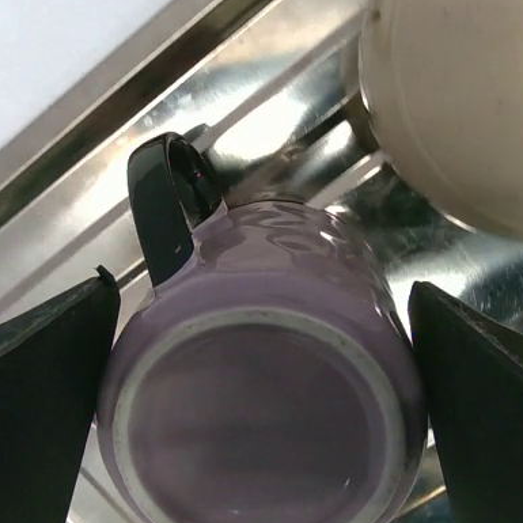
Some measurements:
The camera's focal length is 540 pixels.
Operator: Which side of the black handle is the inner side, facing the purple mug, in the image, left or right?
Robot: right
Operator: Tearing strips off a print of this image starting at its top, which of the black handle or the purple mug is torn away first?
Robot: the black handle
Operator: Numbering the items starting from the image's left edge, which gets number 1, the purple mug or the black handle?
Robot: the black handle
